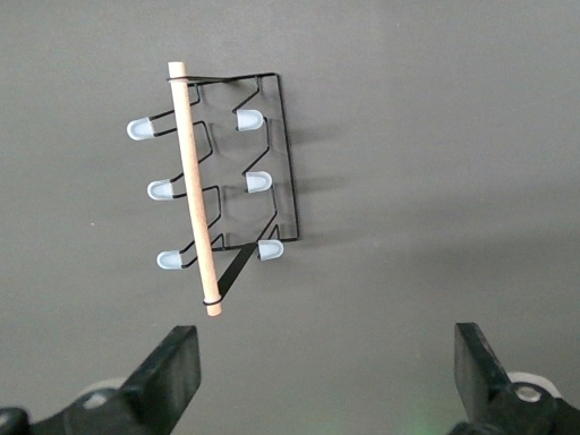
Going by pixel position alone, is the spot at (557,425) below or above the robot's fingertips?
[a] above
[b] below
b
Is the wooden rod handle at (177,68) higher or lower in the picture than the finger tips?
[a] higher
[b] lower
a
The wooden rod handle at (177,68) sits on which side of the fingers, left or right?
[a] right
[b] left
b
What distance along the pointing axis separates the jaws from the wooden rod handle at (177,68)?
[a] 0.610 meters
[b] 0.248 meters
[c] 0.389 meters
b
